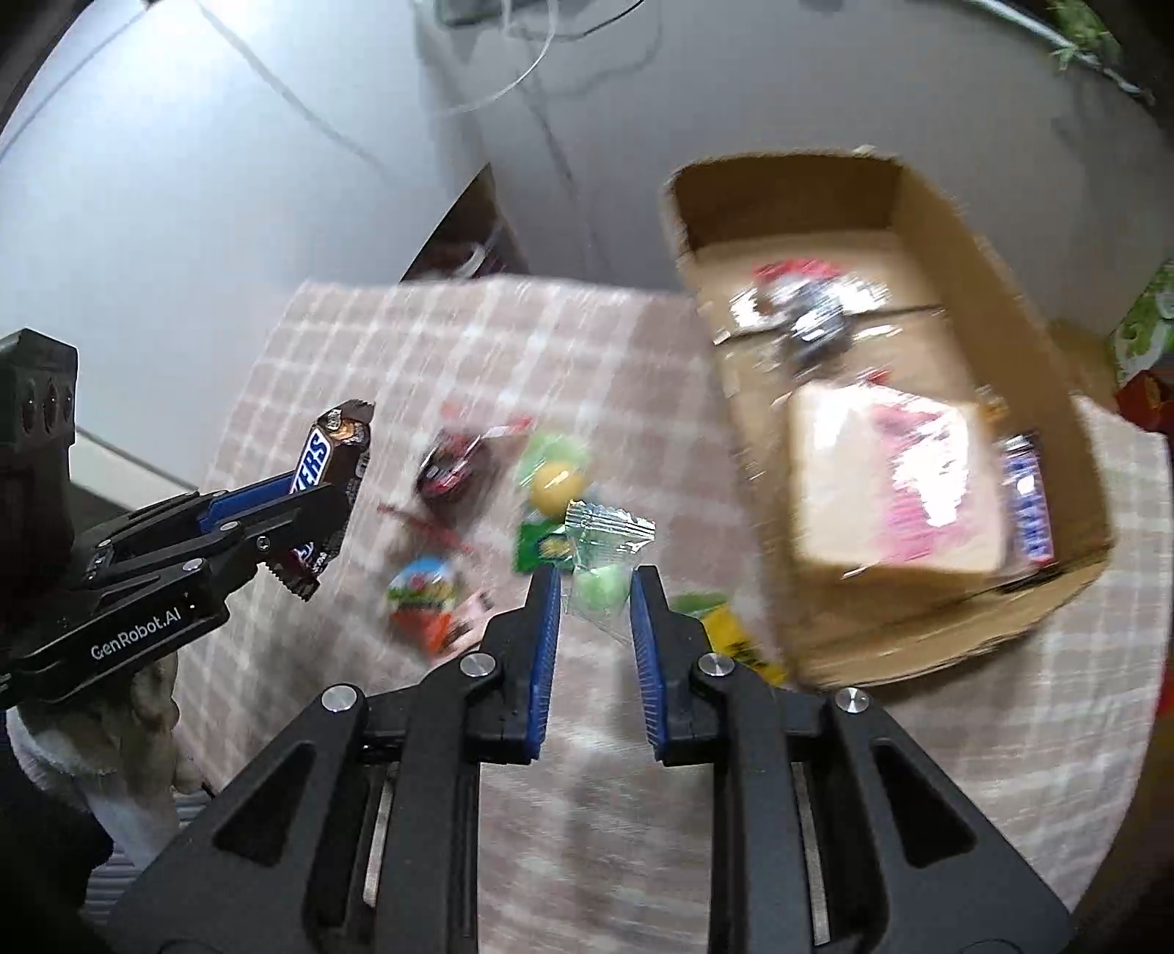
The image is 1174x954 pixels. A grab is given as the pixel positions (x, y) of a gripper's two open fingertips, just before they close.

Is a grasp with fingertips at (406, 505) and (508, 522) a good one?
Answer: Yes

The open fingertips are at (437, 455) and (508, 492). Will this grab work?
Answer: Yes

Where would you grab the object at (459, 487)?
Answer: [[431, 440], [503, 539]]

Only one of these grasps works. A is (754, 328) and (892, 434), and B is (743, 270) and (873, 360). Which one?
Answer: B

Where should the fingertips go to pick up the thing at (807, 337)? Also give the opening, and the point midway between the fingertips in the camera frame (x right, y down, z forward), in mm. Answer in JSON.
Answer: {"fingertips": [[743, 326], [855, 313]], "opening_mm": 67, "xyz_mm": [113, -77, 214]}

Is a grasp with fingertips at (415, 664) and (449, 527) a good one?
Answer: No

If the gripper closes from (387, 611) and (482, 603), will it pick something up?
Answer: Yes

